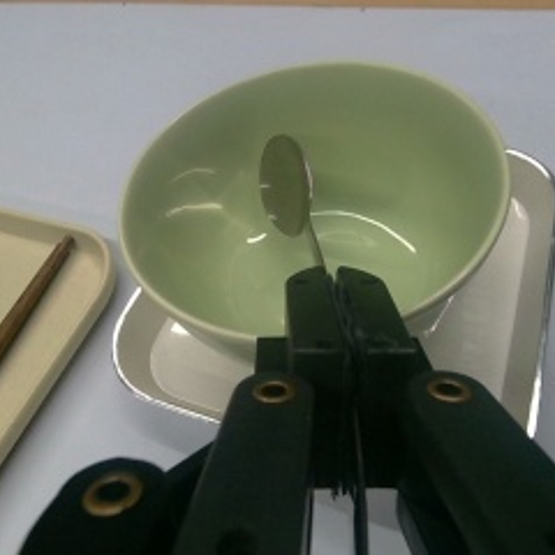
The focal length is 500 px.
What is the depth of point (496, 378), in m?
0.175
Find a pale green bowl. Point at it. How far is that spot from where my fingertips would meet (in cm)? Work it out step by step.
Where the fingertips would meet: pixel (327, 306), depth: about 11.2 cm
Pale green bowl: pixel (398, 142), depth: about 19.3 cm
Ahead = object depth - fingertip depth = 19.3 - 11.2 = 8.1 cm
Right of the fingertips: about 3.4 cm
Down from the fingertips: about -5.9 cm
Straight-line distance = sqrt(ahead^2 + right^2 + down^2) = sqrt(8.1^2 + 3.4^2 + (-5.9)^2) = 10.6 cm
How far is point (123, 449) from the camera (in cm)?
18.6
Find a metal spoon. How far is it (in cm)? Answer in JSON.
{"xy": [283, 172], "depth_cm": 19.4}
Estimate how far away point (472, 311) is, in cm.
19.2
